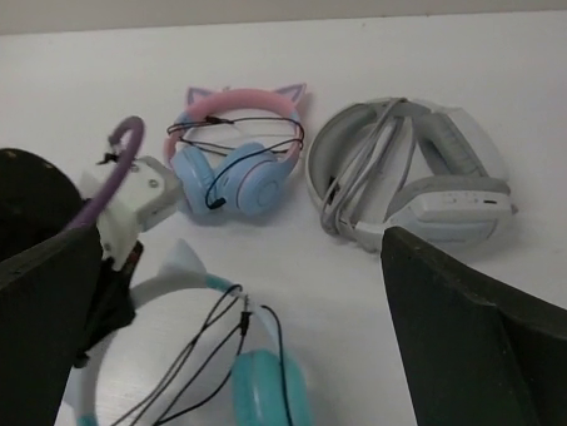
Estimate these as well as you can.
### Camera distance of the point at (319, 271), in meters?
~0.552 m.

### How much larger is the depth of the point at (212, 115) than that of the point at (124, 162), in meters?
~0.372 m.

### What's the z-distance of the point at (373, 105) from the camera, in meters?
~0.604 m.

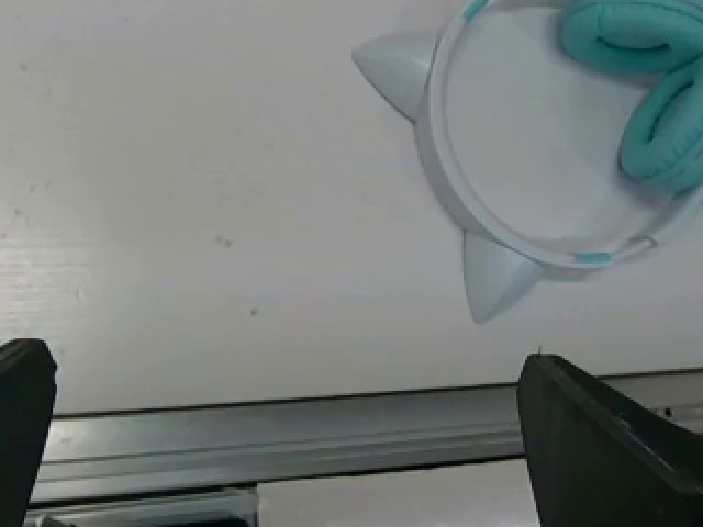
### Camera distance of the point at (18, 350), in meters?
~0.137 m.

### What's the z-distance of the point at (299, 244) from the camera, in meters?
~0.465 m.

